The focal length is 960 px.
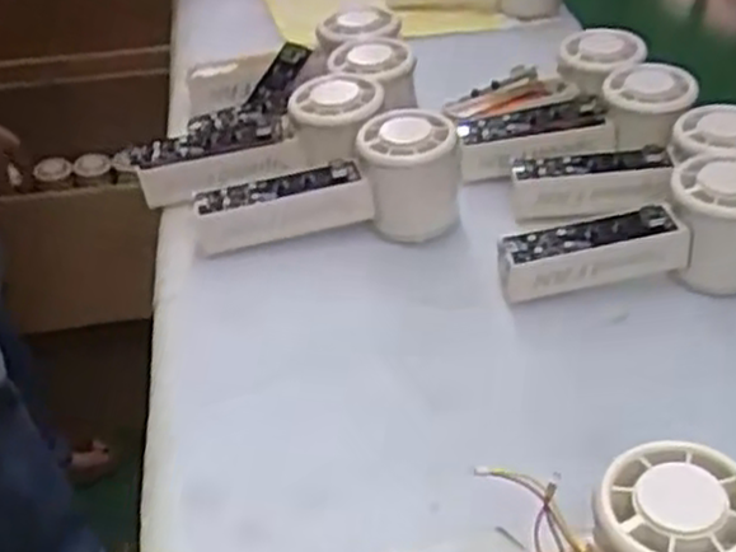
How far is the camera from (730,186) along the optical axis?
49.8cm

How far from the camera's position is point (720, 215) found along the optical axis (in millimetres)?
488

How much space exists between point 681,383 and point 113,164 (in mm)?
1187

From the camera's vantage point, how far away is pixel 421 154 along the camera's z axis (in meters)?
0.527

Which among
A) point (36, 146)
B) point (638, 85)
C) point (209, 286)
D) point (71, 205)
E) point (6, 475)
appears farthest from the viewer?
point (36, 146)

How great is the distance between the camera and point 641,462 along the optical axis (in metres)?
0.344

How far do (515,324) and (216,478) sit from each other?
0.587 ft

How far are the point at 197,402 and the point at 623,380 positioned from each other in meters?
0.214

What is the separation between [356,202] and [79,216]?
78.1 cm

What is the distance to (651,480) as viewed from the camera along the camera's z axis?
0.336 m

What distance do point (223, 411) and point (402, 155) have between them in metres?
0.174

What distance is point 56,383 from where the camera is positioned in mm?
1331

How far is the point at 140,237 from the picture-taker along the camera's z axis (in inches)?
48.18

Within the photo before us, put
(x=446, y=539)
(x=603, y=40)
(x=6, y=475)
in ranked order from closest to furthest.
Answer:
(x=446, y=539) < (x=603, y=40) < (x=6, y=475)

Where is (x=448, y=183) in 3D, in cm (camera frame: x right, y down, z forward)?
(4.6, -5.2, 54.3)

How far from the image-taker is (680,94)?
589mm

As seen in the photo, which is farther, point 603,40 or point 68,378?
point 68,378

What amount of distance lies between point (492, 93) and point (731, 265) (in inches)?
8.40

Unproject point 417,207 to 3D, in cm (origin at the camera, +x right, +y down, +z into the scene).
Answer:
(2.8, -3.9, 54.2)

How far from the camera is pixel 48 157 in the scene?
58.71 inches

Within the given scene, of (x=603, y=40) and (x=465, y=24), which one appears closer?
(x=603, y=40)

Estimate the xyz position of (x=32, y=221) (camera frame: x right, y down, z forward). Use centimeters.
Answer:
(-43.1, -6.9, 124.9)

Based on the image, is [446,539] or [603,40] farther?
[603,40]
